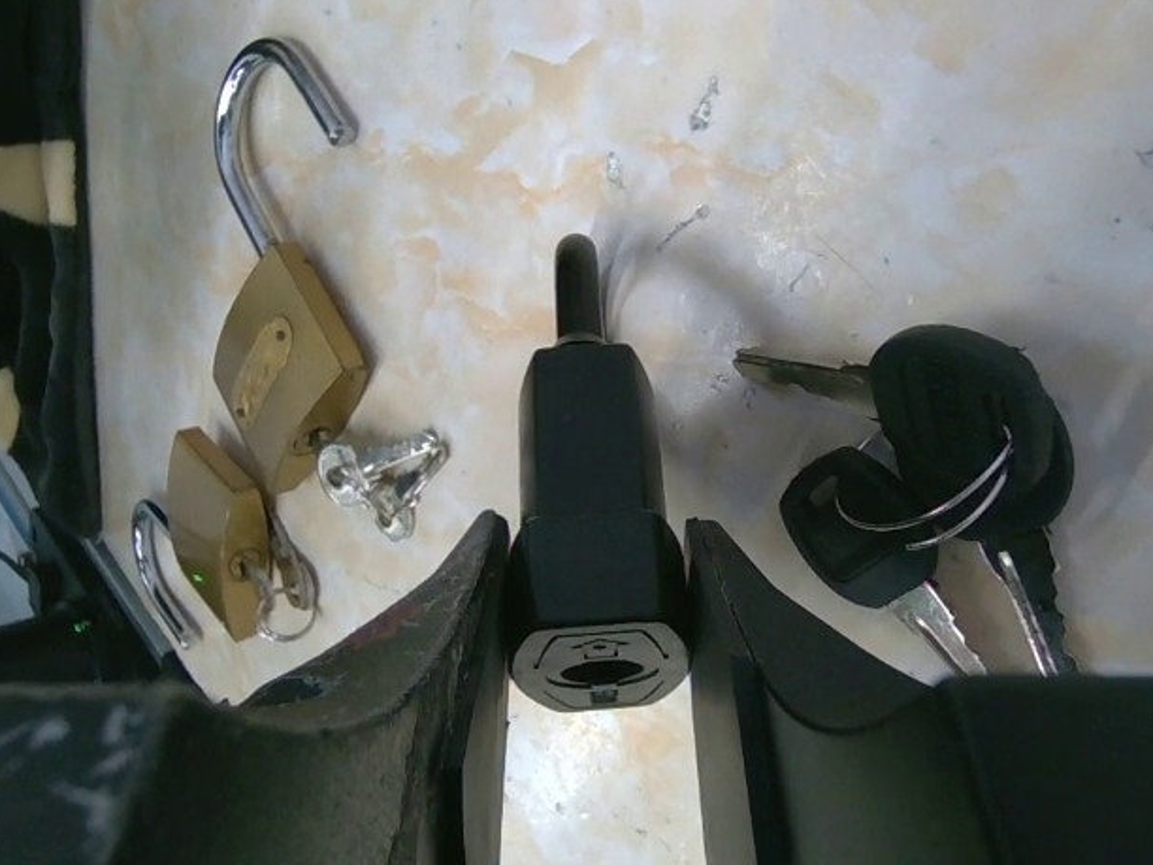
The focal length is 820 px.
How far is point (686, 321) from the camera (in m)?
0.169
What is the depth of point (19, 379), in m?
0.405
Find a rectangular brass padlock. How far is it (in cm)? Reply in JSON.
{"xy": [211, 492], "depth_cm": 28.6}
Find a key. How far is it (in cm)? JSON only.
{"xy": [878, 571], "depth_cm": 13.8}
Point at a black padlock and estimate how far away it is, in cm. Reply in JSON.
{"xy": [594, 581], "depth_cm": 11.2}
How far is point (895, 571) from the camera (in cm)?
13.7
